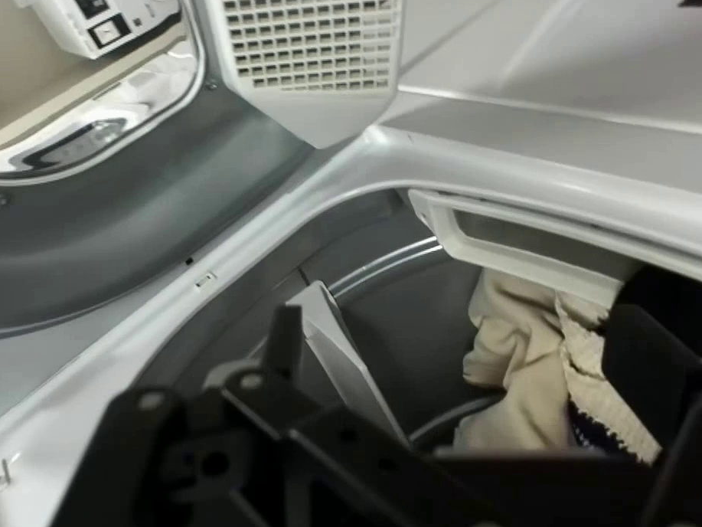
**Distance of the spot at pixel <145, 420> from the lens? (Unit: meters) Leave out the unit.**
0.102

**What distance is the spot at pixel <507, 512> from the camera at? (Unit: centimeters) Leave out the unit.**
8.4

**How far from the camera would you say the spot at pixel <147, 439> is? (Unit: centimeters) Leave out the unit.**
9.7

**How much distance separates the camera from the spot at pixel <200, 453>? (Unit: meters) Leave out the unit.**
0.109

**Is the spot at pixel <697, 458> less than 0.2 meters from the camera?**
yep

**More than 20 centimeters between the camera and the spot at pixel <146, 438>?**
nope

